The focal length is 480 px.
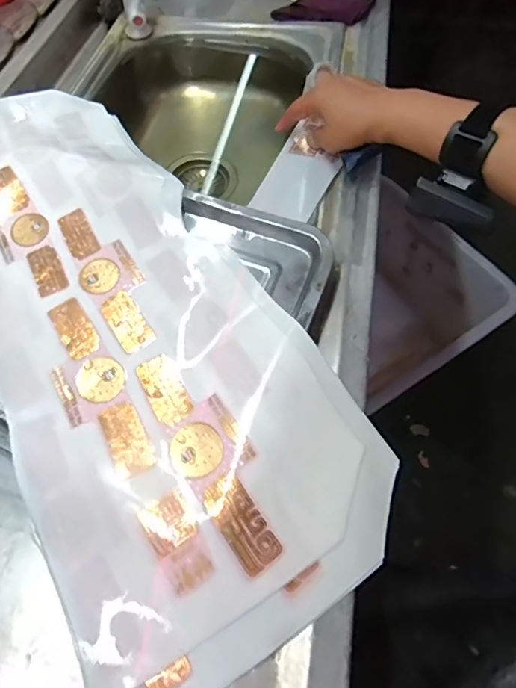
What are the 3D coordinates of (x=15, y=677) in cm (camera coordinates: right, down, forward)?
(-15.4, 20.7, 32.4)

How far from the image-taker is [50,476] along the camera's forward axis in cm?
36.8

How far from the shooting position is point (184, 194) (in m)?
0.483

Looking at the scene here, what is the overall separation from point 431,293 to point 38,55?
39.04 inches

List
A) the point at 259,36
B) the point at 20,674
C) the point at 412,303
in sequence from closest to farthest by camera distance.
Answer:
the point at 20,674 < the point at 259,36 < the point at 412,303

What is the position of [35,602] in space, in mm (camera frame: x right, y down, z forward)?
(-153, 173, 345)

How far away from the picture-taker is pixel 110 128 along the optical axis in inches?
22.03

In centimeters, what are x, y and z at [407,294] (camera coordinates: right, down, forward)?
(36.8, -13.2, 124.0)

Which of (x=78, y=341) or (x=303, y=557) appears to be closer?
(x=303, y=557)

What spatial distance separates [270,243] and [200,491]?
237 mm

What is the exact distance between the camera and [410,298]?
123.9 centimetres

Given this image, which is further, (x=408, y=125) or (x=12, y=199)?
(x=12, y=199)

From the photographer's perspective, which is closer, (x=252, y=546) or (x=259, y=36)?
(x=252, y=546)

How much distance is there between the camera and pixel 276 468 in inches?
14.51

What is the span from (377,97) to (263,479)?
0.359 m

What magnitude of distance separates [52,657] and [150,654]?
0.209 feet

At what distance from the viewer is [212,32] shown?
681mm

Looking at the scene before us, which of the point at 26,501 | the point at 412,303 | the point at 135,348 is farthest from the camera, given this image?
the point at 412,303

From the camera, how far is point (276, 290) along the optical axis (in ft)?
1.472

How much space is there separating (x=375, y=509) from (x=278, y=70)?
665 millimetres

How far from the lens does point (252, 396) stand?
388 millimetres

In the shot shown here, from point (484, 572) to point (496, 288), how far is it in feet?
1.764

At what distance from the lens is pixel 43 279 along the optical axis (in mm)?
453
